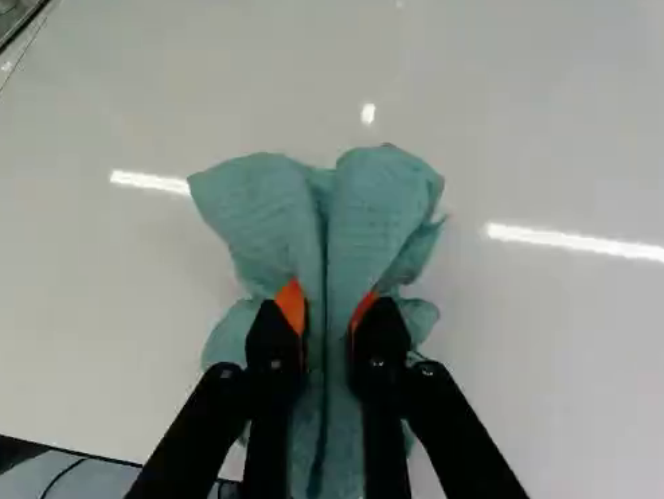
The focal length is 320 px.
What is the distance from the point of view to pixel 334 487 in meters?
0.146

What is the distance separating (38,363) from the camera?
21.8cm

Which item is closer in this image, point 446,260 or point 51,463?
point 446,260

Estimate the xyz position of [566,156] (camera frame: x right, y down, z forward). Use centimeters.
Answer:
(20.4, -8.1, 27.8)

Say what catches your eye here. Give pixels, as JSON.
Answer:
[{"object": "towel", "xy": [381, 201]}]

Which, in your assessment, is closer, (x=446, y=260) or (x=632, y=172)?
(x=446, y=260)

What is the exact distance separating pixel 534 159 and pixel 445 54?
13.9 cm

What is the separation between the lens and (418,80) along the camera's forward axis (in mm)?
305

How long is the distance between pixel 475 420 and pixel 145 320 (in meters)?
0.217

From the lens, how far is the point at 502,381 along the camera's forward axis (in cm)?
22.1

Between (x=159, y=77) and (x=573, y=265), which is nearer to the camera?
(x=573, y=265)

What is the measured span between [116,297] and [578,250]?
0.352 meters

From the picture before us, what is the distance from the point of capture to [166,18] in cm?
33.1

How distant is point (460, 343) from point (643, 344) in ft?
0.426

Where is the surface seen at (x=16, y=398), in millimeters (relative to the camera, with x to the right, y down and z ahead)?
(-211, 100, 211)

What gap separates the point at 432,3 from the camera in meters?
0.340

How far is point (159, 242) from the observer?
0.249 m

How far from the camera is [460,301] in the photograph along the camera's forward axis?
0.781 ft
